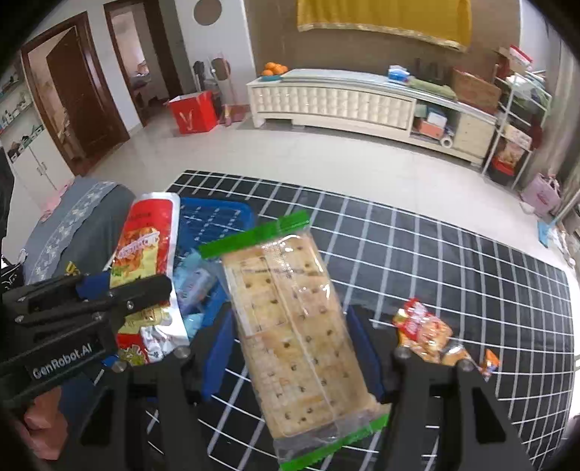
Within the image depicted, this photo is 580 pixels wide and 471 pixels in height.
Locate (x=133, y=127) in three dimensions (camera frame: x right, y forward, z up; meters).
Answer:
(-2.014, 2.220, 1.426)

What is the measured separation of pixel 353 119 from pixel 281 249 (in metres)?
1.538

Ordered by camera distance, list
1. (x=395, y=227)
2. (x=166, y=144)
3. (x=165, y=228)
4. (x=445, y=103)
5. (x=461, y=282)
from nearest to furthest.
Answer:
(x=165, y=228) → (x=461, y=282) → (x=395, y=227) → (x=445, y=103) → (x=166, y=144)

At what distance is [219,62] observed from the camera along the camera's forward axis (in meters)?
1.521

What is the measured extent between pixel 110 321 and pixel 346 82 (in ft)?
5.075

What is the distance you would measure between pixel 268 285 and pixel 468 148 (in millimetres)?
1708

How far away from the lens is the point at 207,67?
61.24 inches

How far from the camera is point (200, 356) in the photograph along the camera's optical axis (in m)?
0.070

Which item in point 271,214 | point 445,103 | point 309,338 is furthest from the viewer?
point 445,103

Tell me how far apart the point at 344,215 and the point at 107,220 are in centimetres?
74.7

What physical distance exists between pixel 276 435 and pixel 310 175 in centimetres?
123.4

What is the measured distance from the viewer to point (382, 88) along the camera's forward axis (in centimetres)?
110.9

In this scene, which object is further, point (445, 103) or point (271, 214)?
point (445, 103)

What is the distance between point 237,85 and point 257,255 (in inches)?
85.97

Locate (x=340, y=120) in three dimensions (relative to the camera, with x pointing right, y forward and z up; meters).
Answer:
(0.337, 1.403, 0.784)

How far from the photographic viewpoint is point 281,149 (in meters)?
1.421

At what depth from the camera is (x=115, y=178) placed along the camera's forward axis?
1.616 meters

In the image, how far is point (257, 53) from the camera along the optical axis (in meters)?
1.473

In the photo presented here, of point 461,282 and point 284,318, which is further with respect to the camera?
point 461,282

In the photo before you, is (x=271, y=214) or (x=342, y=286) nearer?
(x=342, y=286)

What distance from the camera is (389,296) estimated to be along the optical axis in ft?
1.067

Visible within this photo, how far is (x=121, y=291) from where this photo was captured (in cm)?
10.2

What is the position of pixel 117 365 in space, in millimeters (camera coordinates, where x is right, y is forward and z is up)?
(-62, 55, -46)
